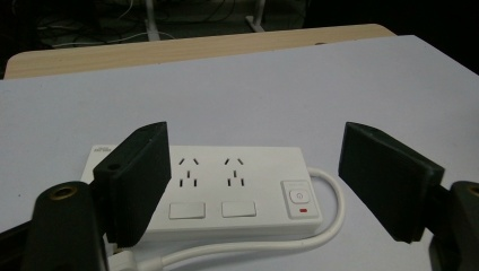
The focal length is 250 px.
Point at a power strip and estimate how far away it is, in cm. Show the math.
Position in the image: (238, 194)
Opposite edges: (233, 147), (233, 236)
Size in pixels = 236 - 147 = 89 px
Physical size ≈ 8.6 cm
Distance = focal length · physical size / size in pixels = 250 · 8.6 / 89 = 24.2 cm
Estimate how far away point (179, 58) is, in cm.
41.1
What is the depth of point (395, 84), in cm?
42.8
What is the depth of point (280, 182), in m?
0.23
